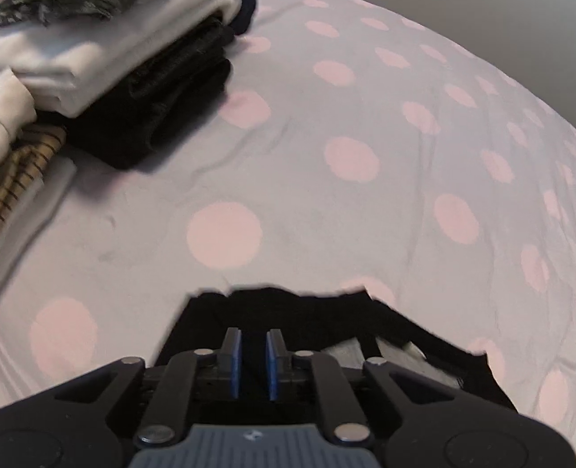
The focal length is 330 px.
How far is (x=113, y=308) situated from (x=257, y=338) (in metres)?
0.129

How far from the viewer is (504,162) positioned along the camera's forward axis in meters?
0.478

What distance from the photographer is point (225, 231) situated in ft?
1.032

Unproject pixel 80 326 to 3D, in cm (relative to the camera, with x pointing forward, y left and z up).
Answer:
(24.4, 18.0, -7.9)

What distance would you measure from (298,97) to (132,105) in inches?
9.33

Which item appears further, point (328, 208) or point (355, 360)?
point (328, 208)

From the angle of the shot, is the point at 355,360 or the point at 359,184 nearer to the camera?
the point at 355,360

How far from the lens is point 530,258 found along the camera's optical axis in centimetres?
38.2

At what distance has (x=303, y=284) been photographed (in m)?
0.302

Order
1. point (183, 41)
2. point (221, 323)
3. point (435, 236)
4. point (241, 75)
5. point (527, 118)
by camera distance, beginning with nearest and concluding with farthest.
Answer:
point (221, 323) < point (183, 41) < point (435, 236) < point (241, 75) < point (527, 118)

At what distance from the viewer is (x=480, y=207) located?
40.5 cm

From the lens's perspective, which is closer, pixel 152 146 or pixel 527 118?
pixel 152 146

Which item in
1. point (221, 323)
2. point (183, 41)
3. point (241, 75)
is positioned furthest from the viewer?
point (241, 75)

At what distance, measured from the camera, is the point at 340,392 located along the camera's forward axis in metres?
0.072

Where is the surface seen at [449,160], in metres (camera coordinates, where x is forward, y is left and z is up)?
(0.437, -0.235, 0.108)

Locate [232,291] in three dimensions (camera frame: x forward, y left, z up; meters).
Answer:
(0.286, 0.048, -0.050)

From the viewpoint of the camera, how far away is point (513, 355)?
11.99 inches

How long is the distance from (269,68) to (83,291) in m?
0.403

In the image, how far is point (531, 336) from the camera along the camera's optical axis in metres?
0.321

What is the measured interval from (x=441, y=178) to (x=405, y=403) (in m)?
0.408

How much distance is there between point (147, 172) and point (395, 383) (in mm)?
330

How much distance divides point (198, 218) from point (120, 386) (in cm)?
25.9

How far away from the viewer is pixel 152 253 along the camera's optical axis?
11.44 inches
